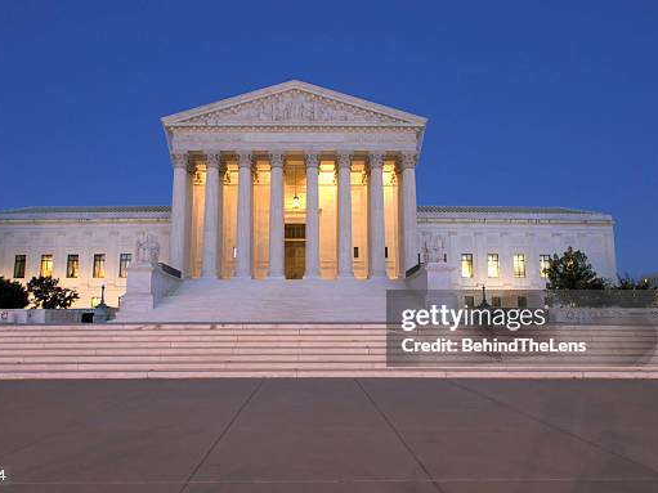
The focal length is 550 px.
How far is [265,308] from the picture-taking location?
34.0 m

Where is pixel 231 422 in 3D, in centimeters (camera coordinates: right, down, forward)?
(-164, 295, 918)

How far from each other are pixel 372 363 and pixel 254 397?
6.20 m

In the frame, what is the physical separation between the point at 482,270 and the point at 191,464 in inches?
2244

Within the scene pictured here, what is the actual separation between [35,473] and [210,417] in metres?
3.83

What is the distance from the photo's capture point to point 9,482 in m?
5.80

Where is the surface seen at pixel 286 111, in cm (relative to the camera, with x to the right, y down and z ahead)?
(-358, -1140, 4633)

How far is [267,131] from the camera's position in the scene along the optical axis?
151 feet

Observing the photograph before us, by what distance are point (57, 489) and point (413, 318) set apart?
70.8ft

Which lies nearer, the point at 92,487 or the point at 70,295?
the point at 92,487

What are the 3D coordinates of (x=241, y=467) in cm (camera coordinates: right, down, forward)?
(-102, 258, 640)

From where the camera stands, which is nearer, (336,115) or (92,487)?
(92,487)

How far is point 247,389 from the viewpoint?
1382 cm

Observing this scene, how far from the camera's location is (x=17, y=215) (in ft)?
198

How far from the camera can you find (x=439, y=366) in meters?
17.7

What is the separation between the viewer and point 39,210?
6387 centimetres

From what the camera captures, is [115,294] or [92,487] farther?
[115,294]

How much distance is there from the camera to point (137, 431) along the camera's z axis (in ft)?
27.7

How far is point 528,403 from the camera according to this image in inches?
452

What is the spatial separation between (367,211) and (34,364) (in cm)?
3617

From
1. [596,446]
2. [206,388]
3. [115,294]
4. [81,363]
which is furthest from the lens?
[115,294]

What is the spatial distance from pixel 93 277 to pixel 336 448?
56.6 m

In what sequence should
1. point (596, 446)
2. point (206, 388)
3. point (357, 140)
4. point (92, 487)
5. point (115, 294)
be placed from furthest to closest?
1. point (115, 294)
2. point (357, 140)
3. point (206, 388)
4. point (596, 446)
5. point (92, 487)
